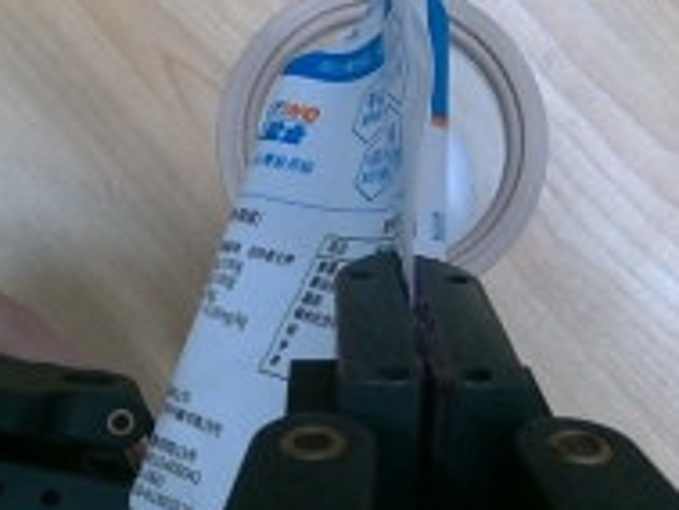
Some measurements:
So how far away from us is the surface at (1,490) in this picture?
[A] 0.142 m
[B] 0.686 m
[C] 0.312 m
[A] 0.142 m
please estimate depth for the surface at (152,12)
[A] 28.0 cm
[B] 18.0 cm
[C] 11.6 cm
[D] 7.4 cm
[A] 28.0 cm
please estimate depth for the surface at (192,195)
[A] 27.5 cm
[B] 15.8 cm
[A] 27.5 cm
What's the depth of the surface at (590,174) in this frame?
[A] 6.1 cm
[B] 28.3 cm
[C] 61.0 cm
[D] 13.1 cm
[B] 28.3 cm
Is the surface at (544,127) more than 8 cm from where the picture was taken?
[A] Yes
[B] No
[A] Yes
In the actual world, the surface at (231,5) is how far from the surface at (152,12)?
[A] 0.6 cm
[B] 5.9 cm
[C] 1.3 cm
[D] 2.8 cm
[D] 2.8 cm
